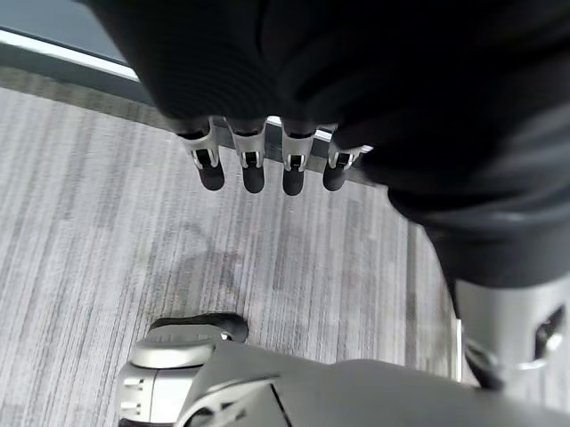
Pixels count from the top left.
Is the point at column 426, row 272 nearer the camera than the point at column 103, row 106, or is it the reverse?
The point at column 103, row 106 is nearer the lens.
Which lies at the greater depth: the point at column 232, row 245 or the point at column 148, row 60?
The point at column 232, row 245 is further.
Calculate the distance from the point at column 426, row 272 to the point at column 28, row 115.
About 905 mm.
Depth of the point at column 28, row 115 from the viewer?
476 mm or so.
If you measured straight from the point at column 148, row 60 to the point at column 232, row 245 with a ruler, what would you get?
It's about 520 mm.
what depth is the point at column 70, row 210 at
The point at column 70, row 210 sits about 481 mm away.
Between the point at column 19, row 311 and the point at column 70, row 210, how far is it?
I get 178 mm.
